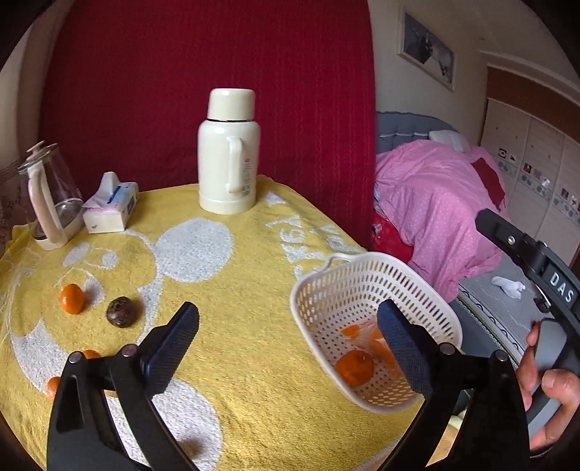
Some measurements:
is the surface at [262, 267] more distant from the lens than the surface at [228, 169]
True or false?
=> false
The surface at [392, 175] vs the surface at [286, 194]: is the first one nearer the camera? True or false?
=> false
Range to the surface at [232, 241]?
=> around 359 mm
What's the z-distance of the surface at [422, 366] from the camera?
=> around 61 mm
